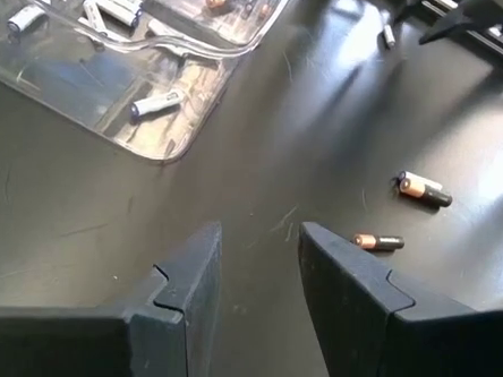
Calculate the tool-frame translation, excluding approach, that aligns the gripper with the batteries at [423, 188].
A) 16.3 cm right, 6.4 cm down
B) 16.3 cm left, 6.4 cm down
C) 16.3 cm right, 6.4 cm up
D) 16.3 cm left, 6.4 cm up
A)
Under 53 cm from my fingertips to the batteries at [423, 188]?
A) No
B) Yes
B)
